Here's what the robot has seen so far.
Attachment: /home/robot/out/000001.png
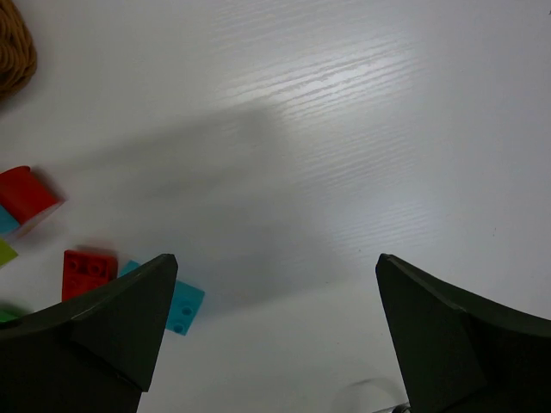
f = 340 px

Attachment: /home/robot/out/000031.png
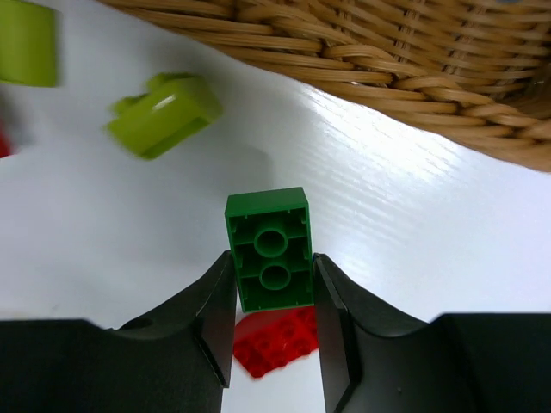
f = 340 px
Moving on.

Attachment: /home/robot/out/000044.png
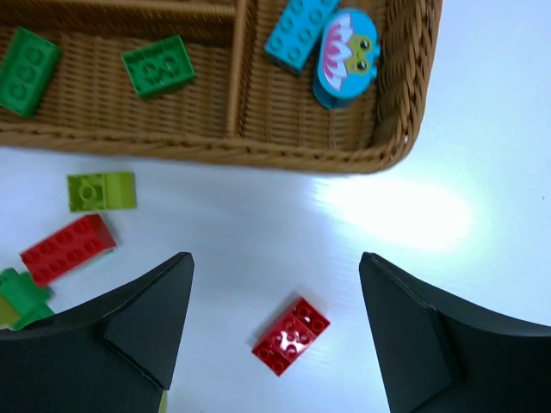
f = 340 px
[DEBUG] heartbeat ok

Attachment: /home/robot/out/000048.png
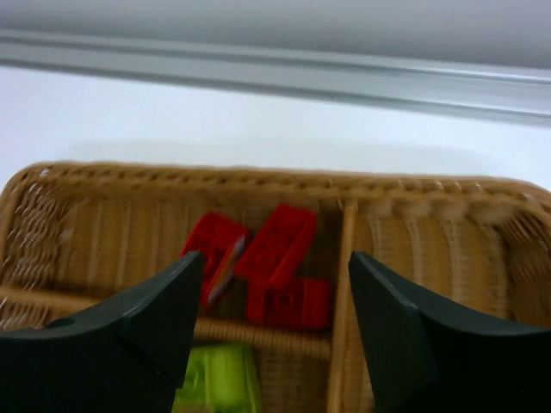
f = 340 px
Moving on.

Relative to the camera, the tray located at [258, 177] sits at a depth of 22.5 centimeters.
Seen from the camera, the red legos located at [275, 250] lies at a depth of 23.1 centimeters.
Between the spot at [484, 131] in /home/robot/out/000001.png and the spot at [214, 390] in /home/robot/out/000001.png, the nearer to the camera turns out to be the spot at [484, 131] in /home/robot/out/000001.png.
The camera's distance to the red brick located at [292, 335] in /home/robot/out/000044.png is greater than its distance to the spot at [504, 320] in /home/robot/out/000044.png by 20.1 centimeters.
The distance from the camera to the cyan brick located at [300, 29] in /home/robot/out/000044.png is 25.1 centimeters.
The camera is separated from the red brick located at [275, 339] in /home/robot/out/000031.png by 19.3 centimeters.
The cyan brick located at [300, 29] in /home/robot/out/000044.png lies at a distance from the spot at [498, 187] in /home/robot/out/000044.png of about 20.6 centimeters.
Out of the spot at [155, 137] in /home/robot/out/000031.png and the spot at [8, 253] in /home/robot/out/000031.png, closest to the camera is the spot at [155, 137] in /home/robot/out/000031.png.
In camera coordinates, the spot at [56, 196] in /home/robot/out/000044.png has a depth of 29.7 centimeters.
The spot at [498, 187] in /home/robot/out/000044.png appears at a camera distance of 28.1 centimeters.
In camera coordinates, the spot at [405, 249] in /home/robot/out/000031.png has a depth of 19.3 centimeters.
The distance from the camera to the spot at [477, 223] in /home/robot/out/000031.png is 18.8 centimeters.
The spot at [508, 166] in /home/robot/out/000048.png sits 24.6 centimeters from the camera.
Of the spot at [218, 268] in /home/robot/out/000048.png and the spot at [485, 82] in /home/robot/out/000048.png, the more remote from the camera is the spot at [485, 82] in /home/robot/out/000048.png.
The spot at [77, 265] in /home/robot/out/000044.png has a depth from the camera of 26.3 centimeters.
